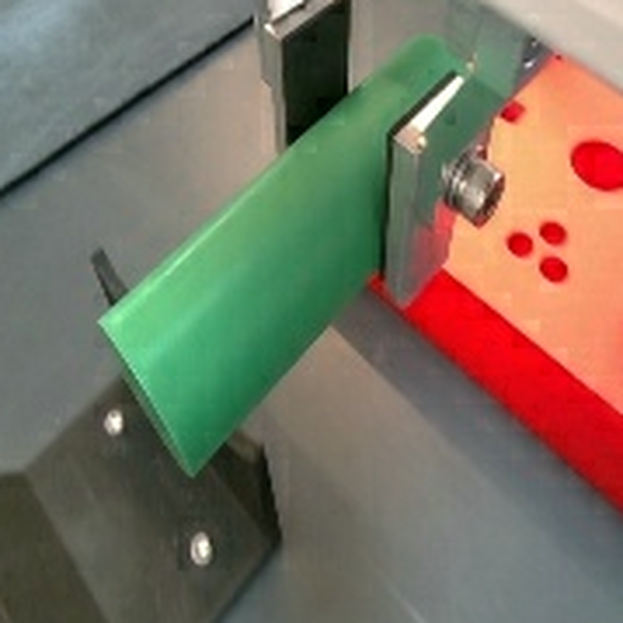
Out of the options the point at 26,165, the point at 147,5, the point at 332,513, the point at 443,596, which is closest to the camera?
the point at 443,596

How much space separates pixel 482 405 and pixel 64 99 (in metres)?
0.344

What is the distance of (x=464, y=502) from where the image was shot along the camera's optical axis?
0.273 m

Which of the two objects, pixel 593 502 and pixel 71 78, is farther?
pixel 71 78

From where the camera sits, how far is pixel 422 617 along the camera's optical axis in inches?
9.79

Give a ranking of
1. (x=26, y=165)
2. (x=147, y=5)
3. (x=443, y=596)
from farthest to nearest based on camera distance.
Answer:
(x=147, y=5), (x=26, y=165), (x=443, y=596)

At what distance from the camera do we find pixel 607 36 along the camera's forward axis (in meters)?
0.063

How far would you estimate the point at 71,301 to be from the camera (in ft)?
1.153

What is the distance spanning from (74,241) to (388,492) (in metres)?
0.248

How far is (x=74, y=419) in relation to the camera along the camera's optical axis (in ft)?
1.017

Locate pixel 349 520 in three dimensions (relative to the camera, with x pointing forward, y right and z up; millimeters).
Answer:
(273, 20, -79)

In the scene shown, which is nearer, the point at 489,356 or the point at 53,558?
the point at 53,558

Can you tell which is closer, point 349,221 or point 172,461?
point 349,221

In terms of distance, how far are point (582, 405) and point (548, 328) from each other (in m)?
0.032

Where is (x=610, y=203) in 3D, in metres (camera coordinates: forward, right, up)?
(0.298, 0.169, 0.046)

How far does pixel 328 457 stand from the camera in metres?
0.290

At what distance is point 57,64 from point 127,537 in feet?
0.939

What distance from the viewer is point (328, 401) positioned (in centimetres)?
30.6

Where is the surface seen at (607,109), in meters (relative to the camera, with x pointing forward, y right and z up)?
(0.337, 0.189, 0.097)

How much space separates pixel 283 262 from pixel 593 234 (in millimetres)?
230

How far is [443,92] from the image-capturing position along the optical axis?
0.117 m

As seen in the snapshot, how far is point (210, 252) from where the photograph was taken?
123 mm
